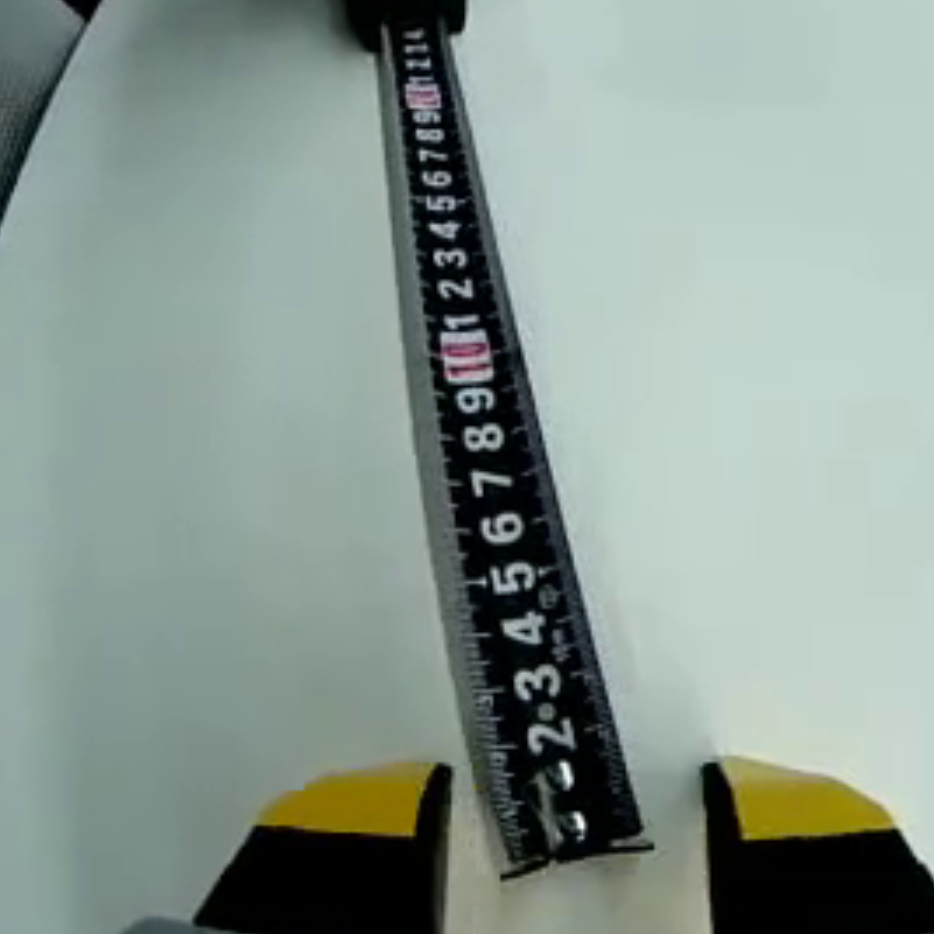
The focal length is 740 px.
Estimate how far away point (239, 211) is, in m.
0.202
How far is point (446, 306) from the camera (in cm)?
17.1
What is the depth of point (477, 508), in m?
0.147
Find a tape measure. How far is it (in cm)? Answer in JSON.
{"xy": [522, 659], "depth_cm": 13.0}
